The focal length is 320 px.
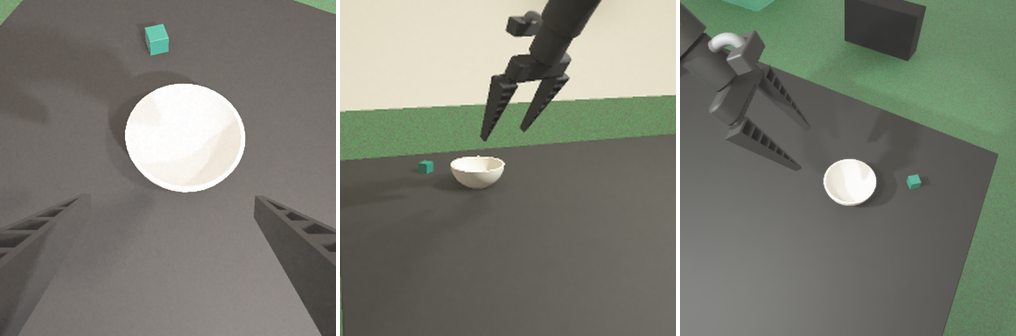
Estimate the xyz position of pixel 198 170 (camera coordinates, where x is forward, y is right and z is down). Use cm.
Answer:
(29.2, 2.9, 0.2)

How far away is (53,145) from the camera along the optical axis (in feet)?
0.996

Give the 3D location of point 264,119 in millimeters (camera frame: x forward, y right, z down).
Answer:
(318, 97, -49)

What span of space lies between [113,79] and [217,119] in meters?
0.121

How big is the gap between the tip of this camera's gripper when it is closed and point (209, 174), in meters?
0.122

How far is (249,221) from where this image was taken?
278 millimetres

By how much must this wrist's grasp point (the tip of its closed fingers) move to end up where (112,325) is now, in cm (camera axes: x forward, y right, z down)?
(8.1, -4.6, 10.2)

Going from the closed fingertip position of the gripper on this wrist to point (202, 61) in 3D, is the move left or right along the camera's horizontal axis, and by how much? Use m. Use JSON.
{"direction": "right", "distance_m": 0.035}

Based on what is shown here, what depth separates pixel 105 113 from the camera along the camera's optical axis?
0.318m

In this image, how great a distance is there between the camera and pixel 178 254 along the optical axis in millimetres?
267

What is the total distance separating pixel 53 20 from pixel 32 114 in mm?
124

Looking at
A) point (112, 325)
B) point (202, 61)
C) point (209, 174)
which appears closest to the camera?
point (112, 325)

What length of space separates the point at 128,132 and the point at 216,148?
8.5 centimetres

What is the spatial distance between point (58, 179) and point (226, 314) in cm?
18.5

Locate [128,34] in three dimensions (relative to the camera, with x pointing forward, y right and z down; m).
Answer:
(0.357, -0.045, -0.150)

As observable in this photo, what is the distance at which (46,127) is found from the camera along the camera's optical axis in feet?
1.020

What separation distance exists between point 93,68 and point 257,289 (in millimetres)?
267

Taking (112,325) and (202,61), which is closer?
(112,325)

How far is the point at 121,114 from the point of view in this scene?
1.042ft

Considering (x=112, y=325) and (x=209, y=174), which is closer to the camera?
(x=112, y=325)

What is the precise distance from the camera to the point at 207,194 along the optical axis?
287 mm

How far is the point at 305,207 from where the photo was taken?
284mm

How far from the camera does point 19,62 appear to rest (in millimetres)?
340

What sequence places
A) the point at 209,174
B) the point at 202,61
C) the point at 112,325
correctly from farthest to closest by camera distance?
the point at 202,61
the point at 209,174
the point at 112,325

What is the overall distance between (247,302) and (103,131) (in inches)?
7.84
